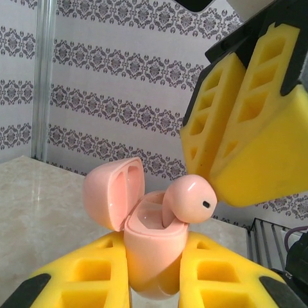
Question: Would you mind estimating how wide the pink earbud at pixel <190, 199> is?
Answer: 0.7 inches

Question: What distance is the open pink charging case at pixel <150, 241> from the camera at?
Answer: 2.9 inches

